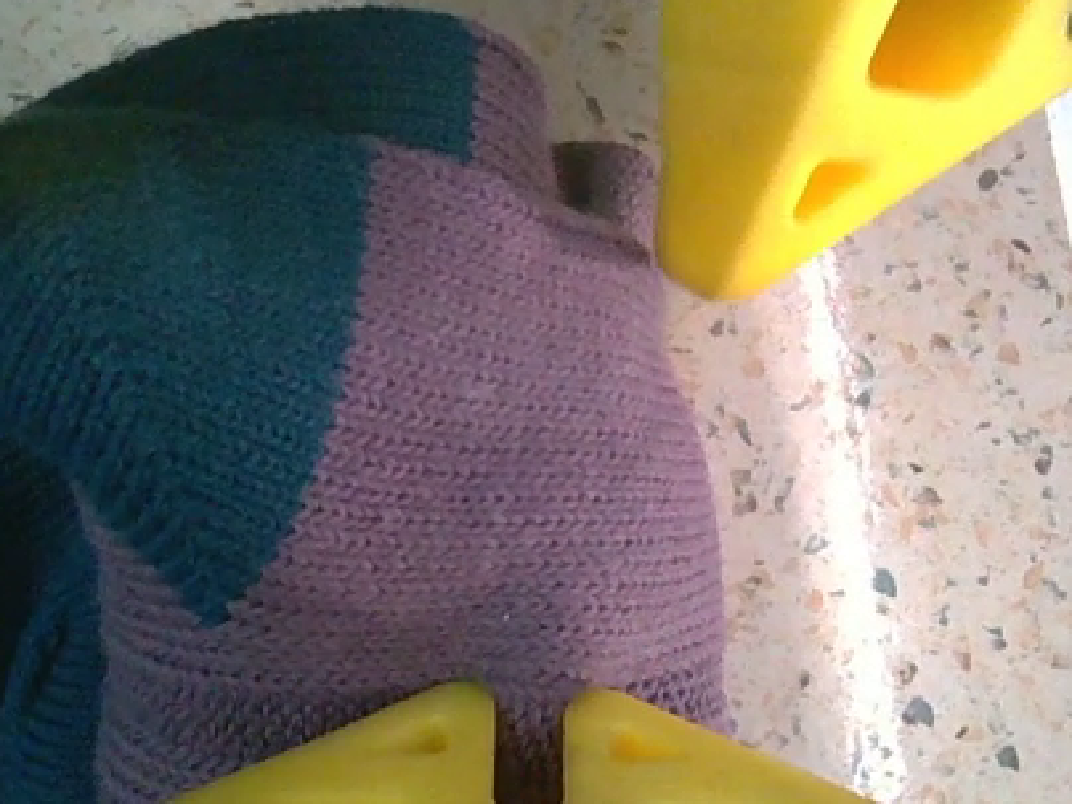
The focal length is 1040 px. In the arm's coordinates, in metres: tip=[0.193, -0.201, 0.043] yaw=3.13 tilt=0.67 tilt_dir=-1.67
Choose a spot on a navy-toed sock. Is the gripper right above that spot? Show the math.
Navy-toed sock: at (356, 455)
Spot straight below the gripper: (510, 704)
Gap right in the image ≈ -0.014 m
Gap up in the image ≈ 0.025 m
Image right, in the arm's axes = (cos(yaw), sin(yaw)) = (cos(3.13), sin(3.13)) = (-1.000, 0.012)
Image up, in the arm's axes = (-sin(yaw), cos(yaw)) = (-0.012, -1.000)
Move = gap right × image right + gap up × image up = -0.014 × (-1.000, 0.012) + 0.025 × (-0.012, -1.000) = (0.014, -0.025) m
Target = tip + move = (0.193, -0.201) + (0.014, -0.025) = (0.207, -0.226) m
Distance to move = √(0.014² + (-0.025)²) = 0.029 m
Lined up (within 0.02 m)? 0.029 ≥ 0.02, so no
